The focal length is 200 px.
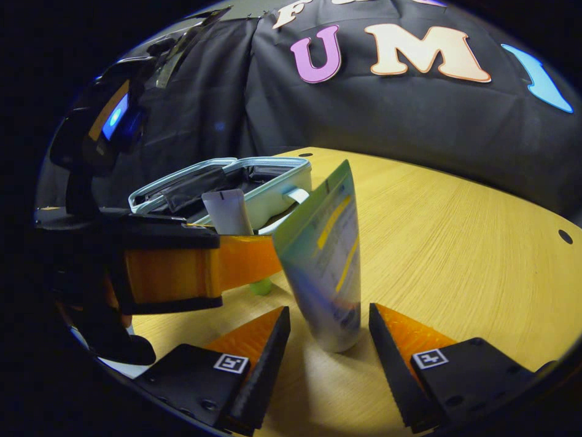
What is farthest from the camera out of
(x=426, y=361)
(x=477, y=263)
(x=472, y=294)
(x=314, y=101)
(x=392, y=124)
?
(x=314, y=101)

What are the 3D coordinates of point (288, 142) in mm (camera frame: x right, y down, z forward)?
(-27, -413, 890)

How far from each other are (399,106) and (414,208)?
1.313 feet

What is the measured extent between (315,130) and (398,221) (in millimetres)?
630

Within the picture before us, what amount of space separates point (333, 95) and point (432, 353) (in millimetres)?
791

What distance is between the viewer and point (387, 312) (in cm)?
11.0

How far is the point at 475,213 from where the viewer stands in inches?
9.32

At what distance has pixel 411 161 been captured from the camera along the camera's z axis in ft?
1.662

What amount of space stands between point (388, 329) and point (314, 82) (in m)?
0.845

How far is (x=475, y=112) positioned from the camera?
0.258m

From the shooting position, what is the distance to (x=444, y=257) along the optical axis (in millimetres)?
184

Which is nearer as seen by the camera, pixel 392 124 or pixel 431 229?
pixel 431 229

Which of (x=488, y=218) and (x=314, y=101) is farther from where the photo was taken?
(x=314, y=101)

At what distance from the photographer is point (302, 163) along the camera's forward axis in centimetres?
35.7

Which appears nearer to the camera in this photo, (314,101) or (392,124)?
(392,124)

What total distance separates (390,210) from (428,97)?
42.1 centimetres

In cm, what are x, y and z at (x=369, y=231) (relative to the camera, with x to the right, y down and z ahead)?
(11.3, 2.1, 26.8)

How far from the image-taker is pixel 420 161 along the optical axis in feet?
1.580

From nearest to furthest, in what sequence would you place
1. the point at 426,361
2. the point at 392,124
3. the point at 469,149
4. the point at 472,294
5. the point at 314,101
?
1. the point at 426,361
2. the point at 472,294
3. the point at 469,149
4. the point at 392,124
5. the point at 314,101

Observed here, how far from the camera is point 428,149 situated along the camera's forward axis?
17.20 inches

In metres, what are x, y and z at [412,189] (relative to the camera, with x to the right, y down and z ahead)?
(0.252, -0.073, 0.357)

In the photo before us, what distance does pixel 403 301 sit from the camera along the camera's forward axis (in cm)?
15.4

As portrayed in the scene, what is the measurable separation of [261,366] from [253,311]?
12.7 centimetres
